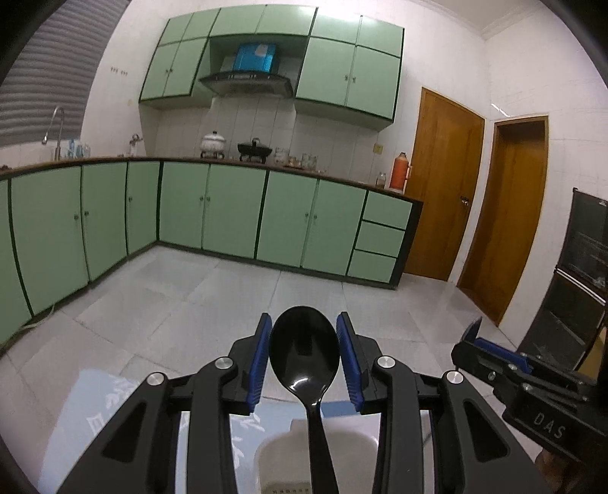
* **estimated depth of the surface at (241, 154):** 178.1 cm.
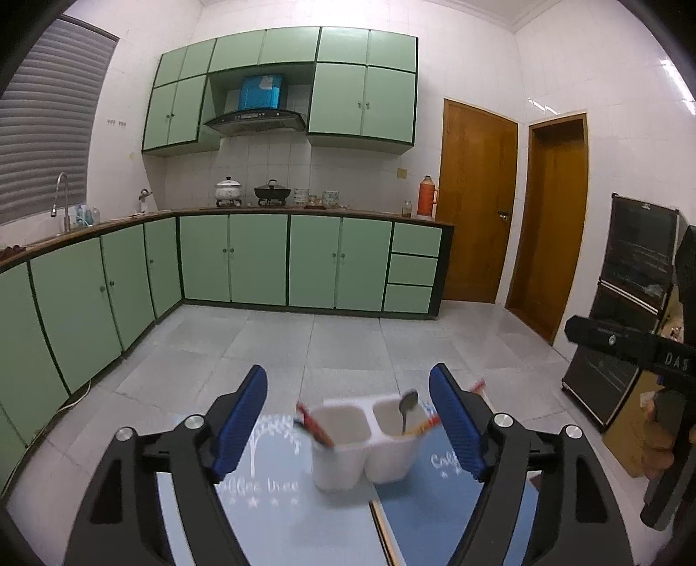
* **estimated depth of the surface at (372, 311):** 206.2 cm.
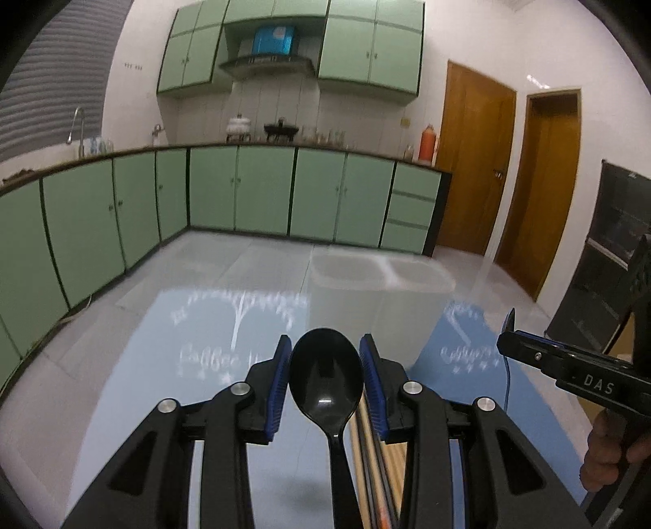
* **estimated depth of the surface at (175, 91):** 151.6 cm.
